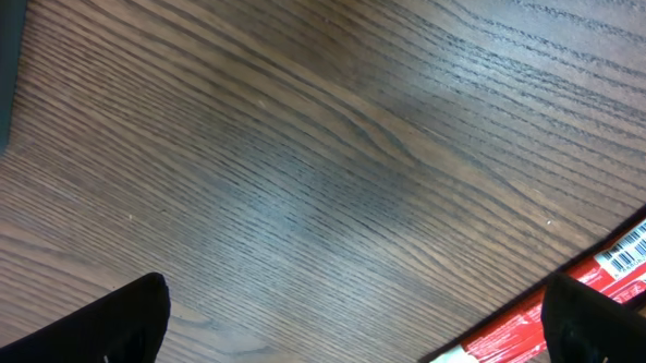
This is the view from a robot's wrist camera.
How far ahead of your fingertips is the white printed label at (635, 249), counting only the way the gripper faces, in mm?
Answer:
61
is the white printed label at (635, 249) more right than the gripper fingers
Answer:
yes
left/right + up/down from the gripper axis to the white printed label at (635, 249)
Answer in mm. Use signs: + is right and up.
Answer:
135, -35
